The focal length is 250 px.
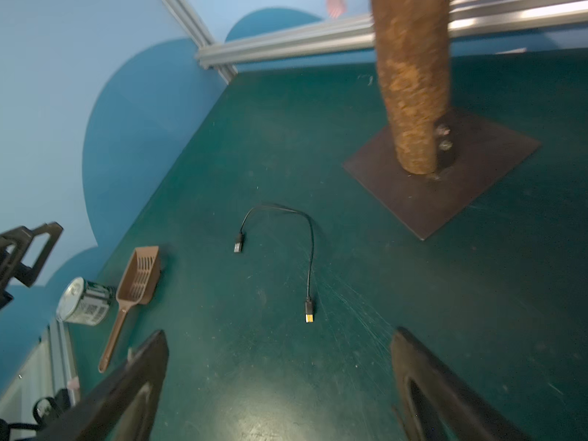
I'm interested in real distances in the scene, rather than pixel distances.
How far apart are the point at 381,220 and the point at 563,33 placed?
266 mm

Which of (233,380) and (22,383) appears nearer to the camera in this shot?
(233,380)

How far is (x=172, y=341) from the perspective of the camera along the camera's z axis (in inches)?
14.69

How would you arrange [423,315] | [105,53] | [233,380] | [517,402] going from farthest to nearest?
[105,53]
[233,380]
[423,315]
[517,402]

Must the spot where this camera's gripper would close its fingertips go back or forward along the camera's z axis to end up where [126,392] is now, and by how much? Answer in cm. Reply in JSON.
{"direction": "back", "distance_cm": 2.4}

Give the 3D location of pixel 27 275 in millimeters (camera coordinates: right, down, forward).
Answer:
(-306, 59, 262)

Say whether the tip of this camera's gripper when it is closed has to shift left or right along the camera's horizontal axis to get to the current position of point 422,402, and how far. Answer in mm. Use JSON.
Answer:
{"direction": "right", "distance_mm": 51}

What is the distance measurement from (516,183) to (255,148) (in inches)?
14.92

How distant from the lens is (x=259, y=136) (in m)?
0.487

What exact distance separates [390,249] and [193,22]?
65.2 cm

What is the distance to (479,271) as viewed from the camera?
0.795 ft

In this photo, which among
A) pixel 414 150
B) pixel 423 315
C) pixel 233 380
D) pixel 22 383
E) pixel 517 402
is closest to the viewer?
pixel 517 402

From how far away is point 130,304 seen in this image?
42.4cm

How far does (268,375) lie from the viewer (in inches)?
11.32

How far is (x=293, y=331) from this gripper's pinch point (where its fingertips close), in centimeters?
21.1

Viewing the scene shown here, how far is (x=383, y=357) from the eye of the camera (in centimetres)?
24.8

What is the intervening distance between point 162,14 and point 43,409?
775 mm

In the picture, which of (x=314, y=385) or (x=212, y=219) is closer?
(x=314, y=385)

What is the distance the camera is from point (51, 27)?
1.363 feet

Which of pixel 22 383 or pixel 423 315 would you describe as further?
pixel 22 383

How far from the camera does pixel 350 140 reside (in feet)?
1.228

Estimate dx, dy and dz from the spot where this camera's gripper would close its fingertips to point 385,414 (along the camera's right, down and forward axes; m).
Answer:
(0.085, 0.110, 0.133)

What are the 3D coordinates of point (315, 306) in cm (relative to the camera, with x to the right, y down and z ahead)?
(2.4, 9.2, 29.6)

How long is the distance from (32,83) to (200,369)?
0.581 meters

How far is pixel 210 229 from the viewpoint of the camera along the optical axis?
17.28 inches

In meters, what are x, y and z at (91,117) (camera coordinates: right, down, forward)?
(-0.447, -0.211, 0.498)

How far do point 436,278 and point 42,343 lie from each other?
0.819m
